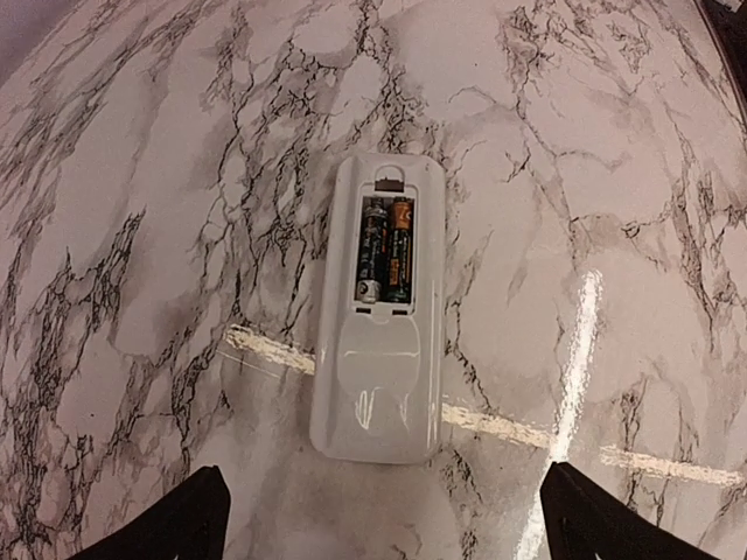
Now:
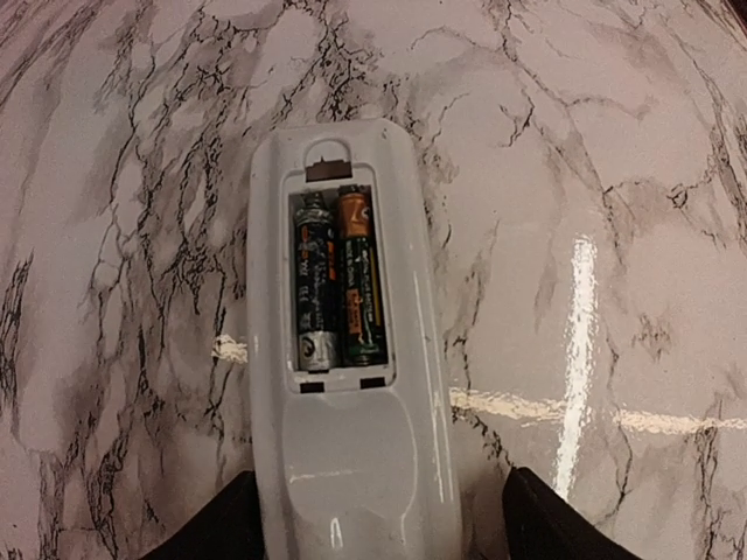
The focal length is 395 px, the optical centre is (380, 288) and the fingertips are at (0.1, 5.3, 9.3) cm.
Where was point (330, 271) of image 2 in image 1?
[383, 247]
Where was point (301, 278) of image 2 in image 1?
[364, 248]
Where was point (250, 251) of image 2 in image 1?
[332, 227]
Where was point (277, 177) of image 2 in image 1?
[356, 184]
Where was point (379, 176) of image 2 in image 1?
[421, 194]
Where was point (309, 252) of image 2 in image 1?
[371, 233]
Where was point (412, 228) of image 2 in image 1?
[436, 229]
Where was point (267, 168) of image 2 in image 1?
[349, 177]
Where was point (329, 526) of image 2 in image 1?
[360, 395]
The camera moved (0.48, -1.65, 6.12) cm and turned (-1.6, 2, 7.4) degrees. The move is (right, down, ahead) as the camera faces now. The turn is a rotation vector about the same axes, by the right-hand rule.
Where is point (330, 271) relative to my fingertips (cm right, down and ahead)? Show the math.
Match in image 1: (383, 247)
Lens distortion: small
Without the rotation = (383, 247) rotated by (1.6, -2, -7.4) degrees = (363, 237)
Parallax in y = 237 - 271 = -34 px
Pixels from centre = 237 - 288 = -51 px
Depth = (focal length * move down - pixels from centre * move ahead) / parallax = (395 * (-1.65) - (-51) * 6.12) / (-34) = (-651.75 - (-312.12)) / (-34) = -339.63 / (-34) = 10.0 cm
Right of the camera = (x - centre x) * depth / focal length = (330 - 380) * 10.0 / 395 = -1.3 cm
Down from the camera = (y - centre y) * depth / focal length = (271 - 288) * 10.0 / 395 = -0.4 cm
Offset = (right, down, depth) - fingertips = (-1.3, -0.4, 10.0) - (0.1, 5.3, 9.3) = (-1.4, -5.7, 0.7) cm
Between the fingers? no
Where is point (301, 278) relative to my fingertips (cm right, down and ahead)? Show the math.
Match in image 1: (364, 248)
Lens distortion: small
Without the rotation = (364, 248) rotated by (1.6, -2, -7.4) degrees = (344, 240)
Parallax in x = 344 - 301 = 43 px
Pixels from centre = 344 - 380 = -36 px
Depth = (focal length * move right - pixels from centre * move ahead) / parallax = (395 * 0.48 - (-36) * 6.12) / 43 = (189.6 - (-220.32)) / 43 = 409.92 / 43 = 9.5 cm
Right of the camera = (x - centre x) * depth / focal length = (301 - 380) * 9.5 / 395 = -1.9 cm
Down from the camera = (y - centre y) * depth / focal length = (278 - 288) * 9.5 / 395 = -0.2 cm
Offset = (right, down, depth) - fingertips = (-1.9, -0.2, 9.5) - (0.1, 5.3, 9.3) = (-2.0, -5.5, 0.2) cm
Between the fingers? no
